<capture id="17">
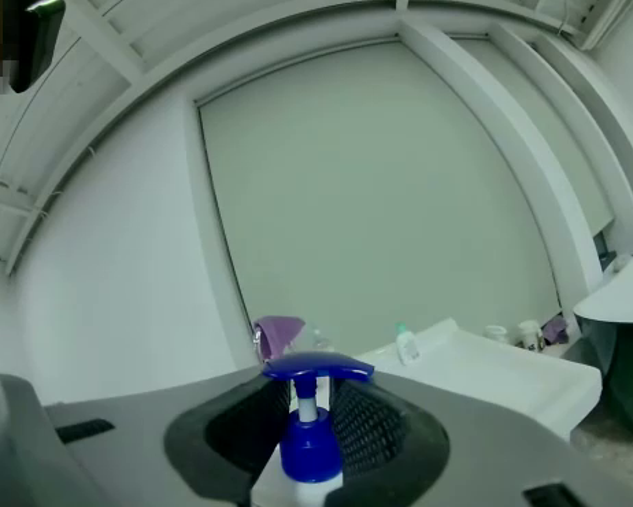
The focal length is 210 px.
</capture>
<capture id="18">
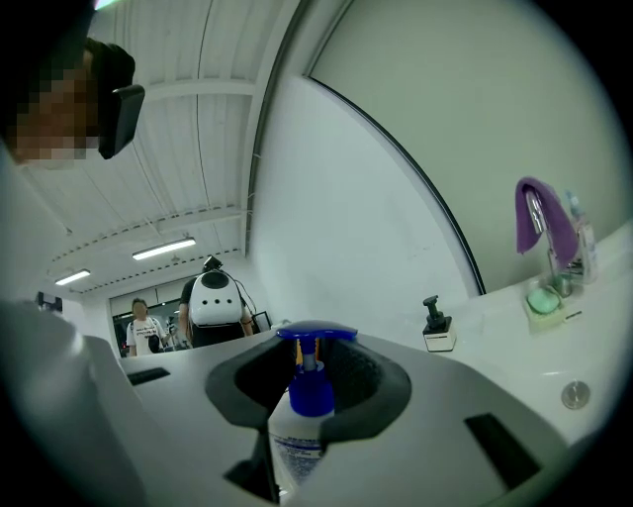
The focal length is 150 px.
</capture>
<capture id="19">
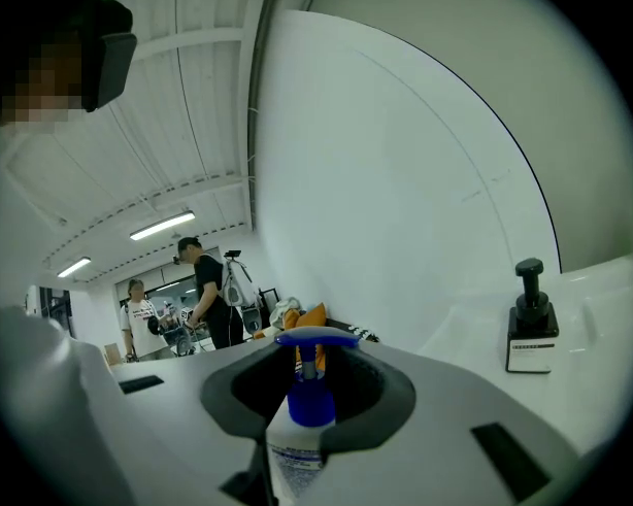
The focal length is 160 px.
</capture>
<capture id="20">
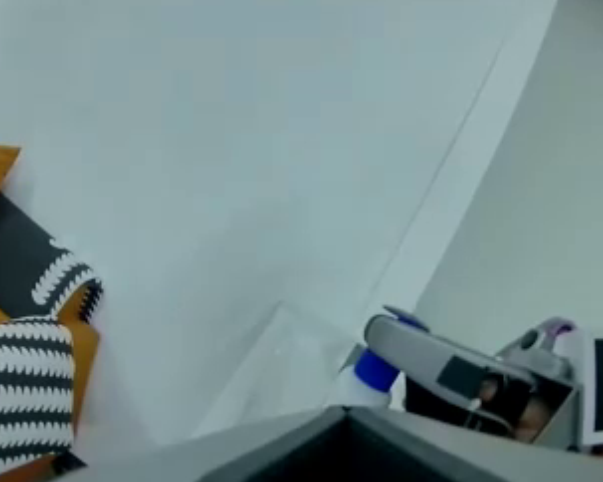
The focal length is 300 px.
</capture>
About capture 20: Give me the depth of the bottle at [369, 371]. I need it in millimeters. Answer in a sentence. The camera depth at the bottle at [369, 371] is 187 millimetres.
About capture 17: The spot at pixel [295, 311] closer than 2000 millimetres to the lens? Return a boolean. True
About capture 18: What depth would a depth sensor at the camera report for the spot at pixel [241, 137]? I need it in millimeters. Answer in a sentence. The spot at pixel [241, 137] lies at roughly 1199 millimetres from the camera.
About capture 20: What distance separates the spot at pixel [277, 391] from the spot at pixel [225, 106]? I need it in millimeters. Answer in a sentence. The distance of the spot at pixel [277, 391] from the spot at pixel [225, 106] is about 573 millimetres.
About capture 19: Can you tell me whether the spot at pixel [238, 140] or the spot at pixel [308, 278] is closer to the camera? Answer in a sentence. Of the spot at pixel [308, 278] and the spot at pixel [238, 140], the one nearer the lens is the spot at pixel [308, 278].
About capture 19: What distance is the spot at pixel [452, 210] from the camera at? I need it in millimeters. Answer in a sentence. The camera is separated from the spot at pixel [452, 210] by 255 millimetres.
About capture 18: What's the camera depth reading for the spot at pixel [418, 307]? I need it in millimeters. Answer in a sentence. The camera depth at the spot at pixel [418, 307] is 425 millimetres.
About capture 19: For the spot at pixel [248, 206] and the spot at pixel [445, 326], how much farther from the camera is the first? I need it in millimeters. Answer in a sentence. The extra depth of the spot at pixel [248, 206] over the spot at pixel [445, 326] is 2148 millimetres.
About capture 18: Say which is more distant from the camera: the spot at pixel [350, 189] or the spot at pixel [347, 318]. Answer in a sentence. In terms of distance to the camera, between the spot at pixel [350, 189] and the spot at pixel [347, 318] the larger belongs to the spot at pixel [347, 318].
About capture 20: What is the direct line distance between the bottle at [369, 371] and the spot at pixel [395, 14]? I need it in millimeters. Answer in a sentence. Taking depth into account, the bottle at [369, 371] and the spot at pixel [395, 14] are 745 millimetres apart.
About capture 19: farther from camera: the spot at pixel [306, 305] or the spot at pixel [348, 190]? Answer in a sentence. Checking the spot at pixel [306, 305] against the spot at pixel [348, 190], the farther from the camera turns out to be the spot at pixel [306, 305].
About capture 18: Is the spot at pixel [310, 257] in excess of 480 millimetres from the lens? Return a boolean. True
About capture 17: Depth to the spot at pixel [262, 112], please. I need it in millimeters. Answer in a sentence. The spot at pixel [262, 112] appears at a camera distance of 1038 millimetres.
